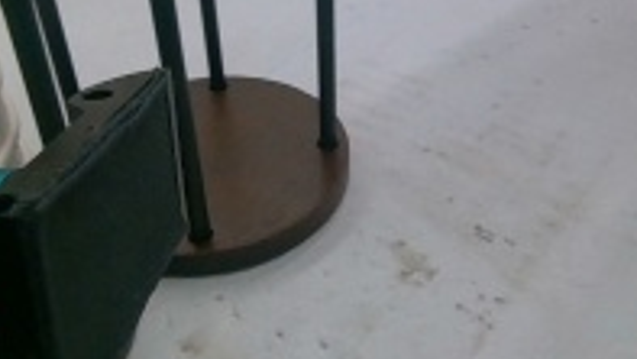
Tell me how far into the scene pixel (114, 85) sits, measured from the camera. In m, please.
around 0.097 m
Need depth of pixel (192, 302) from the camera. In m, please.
around 0.238 m
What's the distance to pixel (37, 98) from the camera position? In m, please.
around 0.174 m
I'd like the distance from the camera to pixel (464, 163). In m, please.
around 0.287 m
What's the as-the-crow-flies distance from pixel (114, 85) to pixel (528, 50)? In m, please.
around 0.299 m
